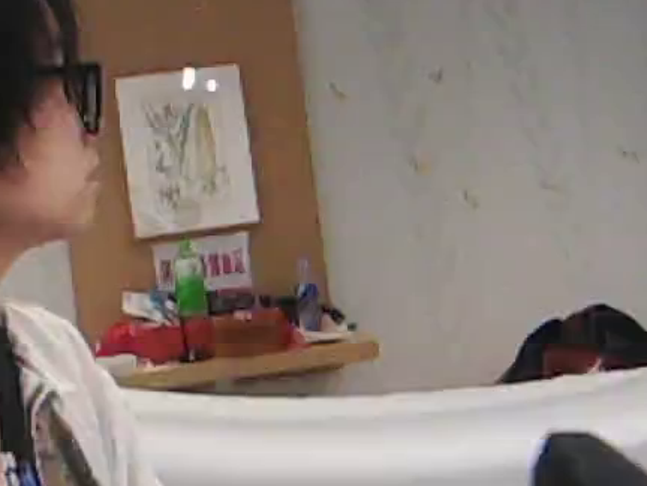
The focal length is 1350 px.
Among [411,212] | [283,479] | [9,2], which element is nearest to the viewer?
[9,2]

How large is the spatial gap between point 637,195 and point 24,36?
3.024 meters

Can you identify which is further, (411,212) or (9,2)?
(411,212)

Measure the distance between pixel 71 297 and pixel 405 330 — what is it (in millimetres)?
904

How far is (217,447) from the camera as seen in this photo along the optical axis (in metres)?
1.261

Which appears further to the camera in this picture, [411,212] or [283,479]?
[411,212]

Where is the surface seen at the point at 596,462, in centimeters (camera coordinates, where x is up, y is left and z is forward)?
(-1.8, -2.2, 11.5)

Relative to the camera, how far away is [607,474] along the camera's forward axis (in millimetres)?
112

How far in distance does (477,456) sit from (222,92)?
2.502 metres

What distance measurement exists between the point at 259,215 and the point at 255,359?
49.4 centimetres

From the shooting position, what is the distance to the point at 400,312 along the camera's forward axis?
364.4 cm

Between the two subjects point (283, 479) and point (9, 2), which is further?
point (283, 479)

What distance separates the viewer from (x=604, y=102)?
367.9 centimetres

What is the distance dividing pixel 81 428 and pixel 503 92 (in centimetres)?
287.8

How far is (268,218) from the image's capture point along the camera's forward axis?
3.652 m

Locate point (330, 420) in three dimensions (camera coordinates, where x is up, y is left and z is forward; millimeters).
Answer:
(-166, -6, 1269)

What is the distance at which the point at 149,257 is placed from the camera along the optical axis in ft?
11.907

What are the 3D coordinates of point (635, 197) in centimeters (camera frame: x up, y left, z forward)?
(12.3, -82.1, 366.8)

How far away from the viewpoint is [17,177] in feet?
2.693

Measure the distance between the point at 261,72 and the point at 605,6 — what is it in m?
0.935

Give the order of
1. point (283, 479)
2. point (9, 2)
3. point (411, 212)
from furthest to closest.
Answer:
point (411, 212)
point (283, 479)
point (9, 2)

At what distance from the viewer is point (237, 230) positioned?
143.50 inches

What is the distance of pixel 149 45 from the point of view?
3659mm
